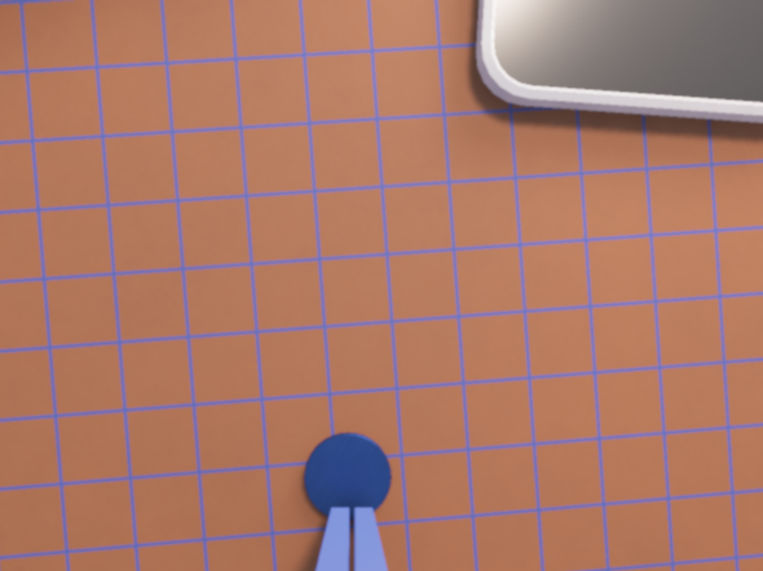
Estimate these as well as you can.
The left/right displacement of the coin relative to the tool tip is 0.1 centimetres left.
My fingers reach the spot at (692, 164) once I move 7.3 centimetres right, 7.7 centimetres up and 2.1 centimetres forward.
Your fingertips get to the spot at (142, 84) if you move the hand 4.3 centimetres left, 9.3 centimetres up and 1.8 centimetres forward.
